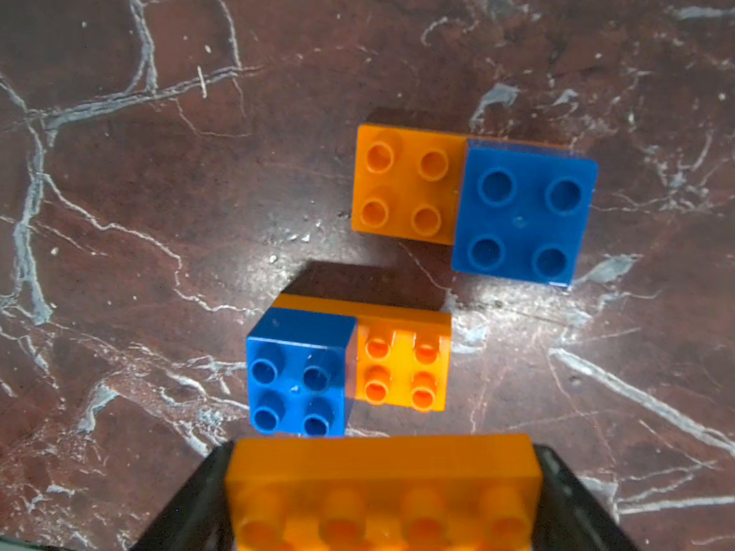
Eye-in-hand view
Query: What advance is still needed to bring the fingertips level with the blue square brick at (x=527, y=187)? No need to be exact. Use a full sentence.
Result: Counting only the direction the gripper points, the blue square brick at (x=527, y=187) is ahead of the jaw tips by 4 cm.
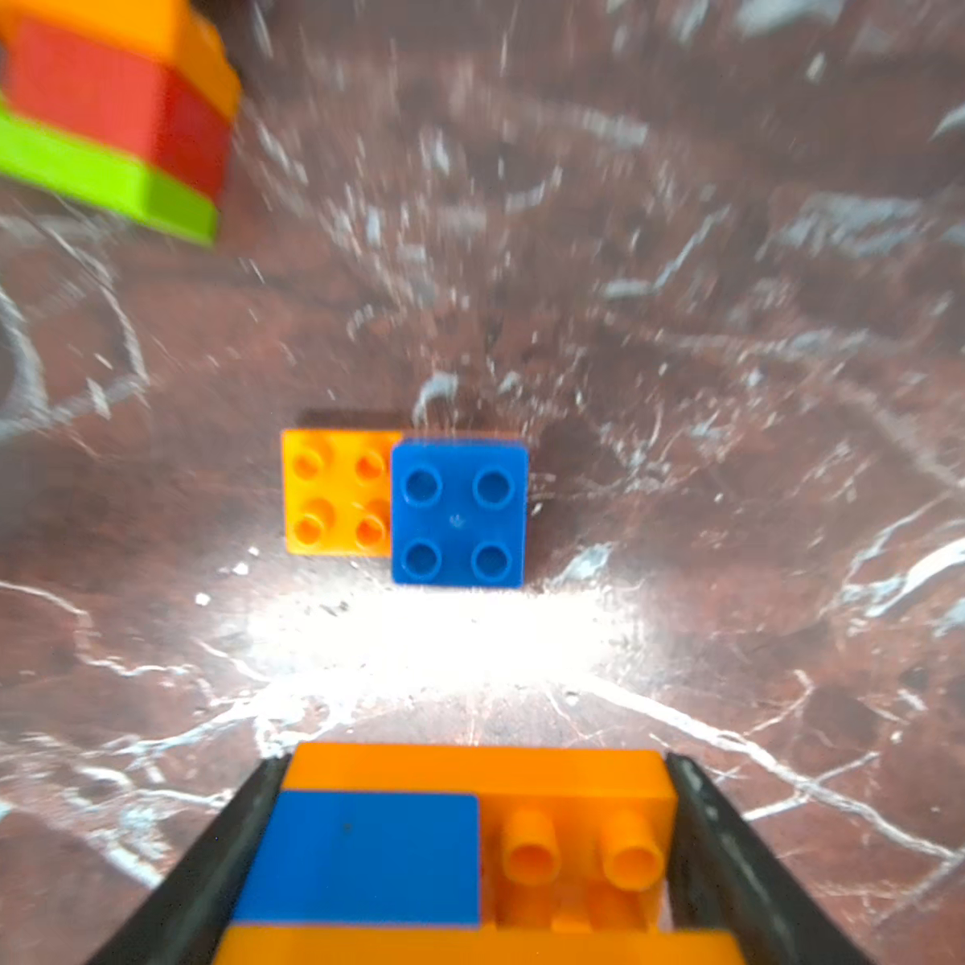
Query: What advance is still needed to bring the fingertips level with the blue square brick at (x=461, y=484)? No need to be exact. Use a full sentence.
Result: Counting only the direction the gripper points, the blue square brick at (x=461, y=484) is ahead of the jaw tips by 5 cm.
